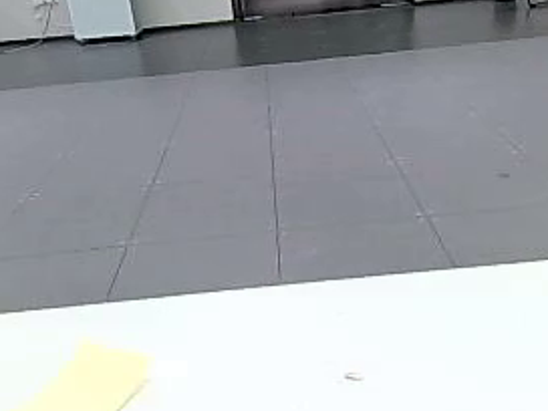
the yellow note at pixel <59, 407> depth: 34 cm
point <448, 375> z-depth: 33 cm
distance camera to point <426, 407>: 31 cm
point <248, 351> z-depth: 37 cm
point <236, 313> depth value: 40 cm
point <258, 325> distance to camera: 39 cm
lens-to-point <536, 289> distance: 39 cm
